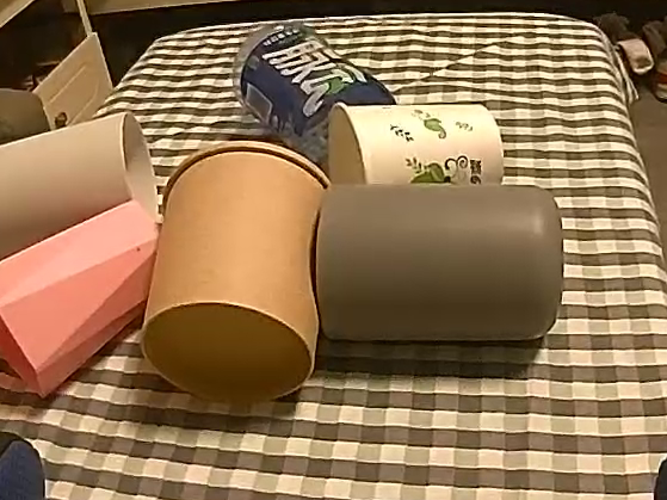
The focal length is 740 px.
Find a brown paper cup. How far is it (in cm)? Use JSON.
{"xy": [230, 329], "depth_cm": 28.7}
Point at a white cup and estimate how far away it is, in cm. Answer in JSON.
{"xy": [38, 184], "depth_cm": 38.2}
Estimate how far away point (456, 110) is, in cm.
38.8
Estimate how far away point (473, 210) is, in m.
0.30
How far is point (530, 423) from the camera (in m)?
0.30
